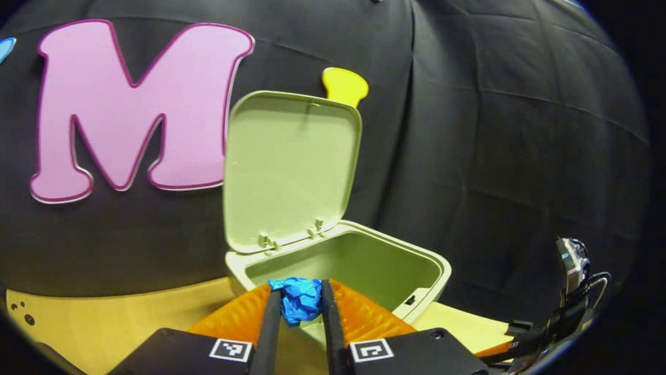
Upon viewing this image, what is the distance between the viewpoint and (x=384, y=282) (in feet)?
0.975

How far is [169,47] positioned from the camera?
21.8 cm

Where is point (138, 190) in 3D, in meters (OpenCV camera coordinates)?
(-0.284, 0.009, 0.256)

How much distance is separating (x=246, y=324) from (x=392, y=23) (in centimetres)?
91.6

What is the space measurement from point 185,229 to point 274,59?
1.247ft

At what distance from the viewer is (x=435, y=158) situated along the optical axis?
0.813 m

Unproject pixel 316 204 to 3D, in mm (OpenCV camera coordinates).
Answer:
(-21, 25, 292)

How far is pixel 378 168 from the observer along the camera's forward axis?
2.578 ft

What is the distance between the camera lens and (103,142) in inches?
7.62

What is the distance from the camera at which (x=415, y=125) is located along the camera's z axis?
838mm

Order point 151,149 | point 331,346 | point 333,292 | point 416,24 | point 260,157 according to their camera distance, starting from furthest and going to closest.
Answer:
1. point 416,24
2. point 151,149
3. point 260,157
4. point 333,292
5. point 331,346

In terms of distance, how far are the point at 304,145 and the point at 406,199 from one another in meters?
0.739

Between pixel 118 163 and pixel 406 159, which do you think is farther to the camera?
pixel 406 159

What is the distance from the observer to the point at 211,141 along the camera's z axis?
1.050 ft

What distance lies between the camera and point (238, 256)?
0.222m

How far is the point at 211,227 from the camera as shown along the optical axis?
366mm

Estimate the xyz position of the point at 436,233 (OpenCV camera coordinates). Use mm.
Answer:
(409, 202, 838)

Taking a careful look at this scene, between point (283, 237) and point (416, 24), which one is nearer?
point (283, 237)

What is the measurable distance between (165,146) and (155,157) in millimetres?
24

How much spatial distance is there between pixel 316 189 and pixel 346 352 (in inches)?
9.20

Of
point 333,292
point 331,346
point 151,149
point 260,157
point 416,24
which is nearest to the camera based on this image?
point 331,346

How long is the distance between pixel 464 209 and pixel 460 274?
29.8 cm

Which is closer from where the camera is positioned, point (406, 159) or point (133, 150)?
point (133, 150)
